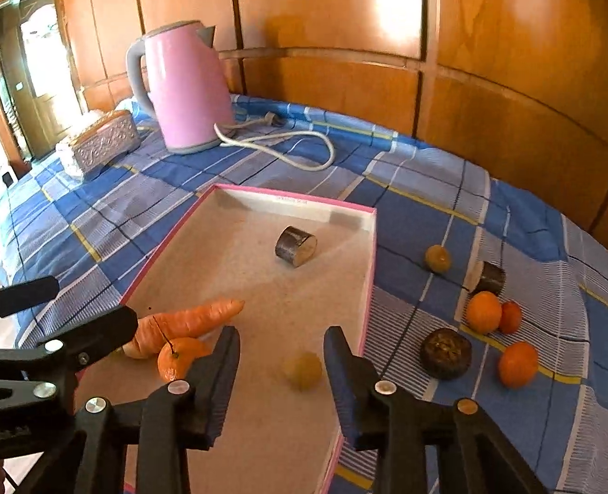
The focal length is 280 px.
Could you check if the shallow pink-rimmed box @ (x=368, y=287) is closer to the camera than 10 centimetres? No
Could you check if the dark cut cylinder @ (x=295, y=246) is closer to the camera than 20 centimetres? No
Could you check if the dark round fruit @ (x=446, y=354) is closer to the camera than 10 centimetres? No
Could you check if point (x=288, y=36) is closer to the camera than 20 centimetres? No
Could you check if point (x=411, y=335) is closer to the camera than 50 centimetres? Yes
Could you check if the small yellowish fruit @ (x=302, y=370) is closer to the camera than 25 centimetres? Yes
